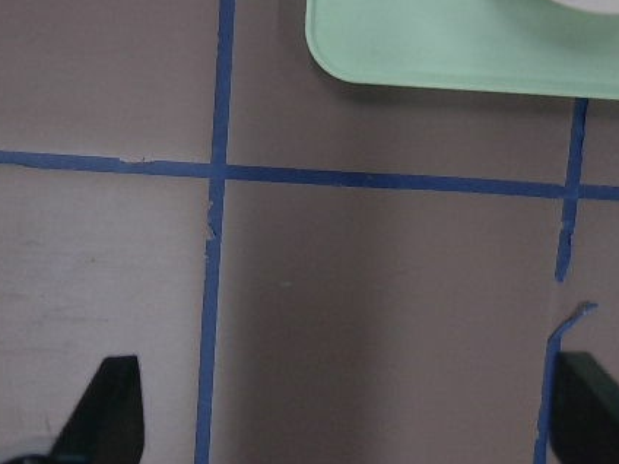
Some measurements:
> Quick one: depth of the surface at (618, 172), in mm? A rough figure will do.
465mm
> Nearer to camera: the surface at (310, 3), or the surface at (543, 458)?
the surface at (310, 3)
> Give the depth of the surface at (478, 111) relative to the camera. (Unit: mm) A rough figure will do.
450mm
> What is the distance between the camera and the surface at (377, 194), in mm? A rough figure will do.
454mm
> Find the distance between the surface at (612, 80) and the camera. (Unit: mm) A rough figure will do.
453mm
> Not the pixel distance, the real one: how far is the surface at (543, 458) from the surface at (377, 194), in mm? A rough figure will do.
225mm
